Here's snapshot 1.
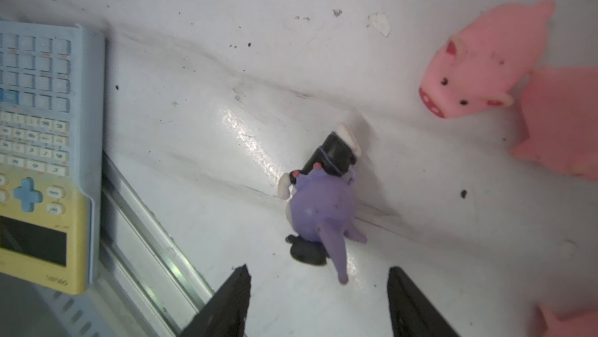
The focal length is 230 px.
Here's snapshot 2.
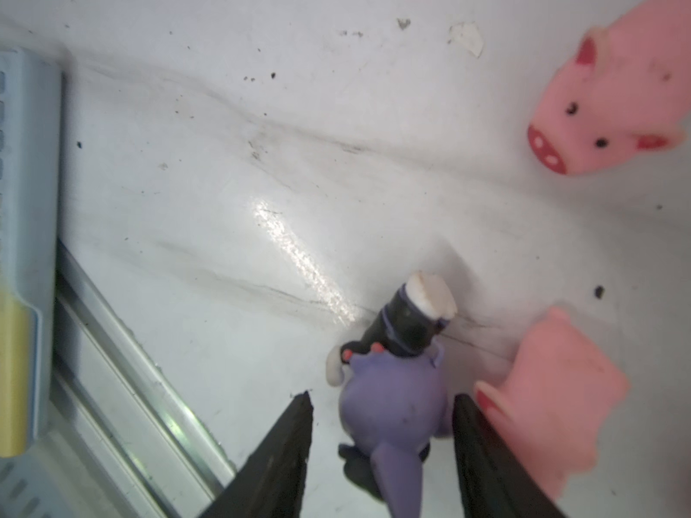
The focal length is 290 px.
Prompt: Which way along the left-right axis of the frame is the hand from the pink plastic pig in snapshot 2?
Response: Left.

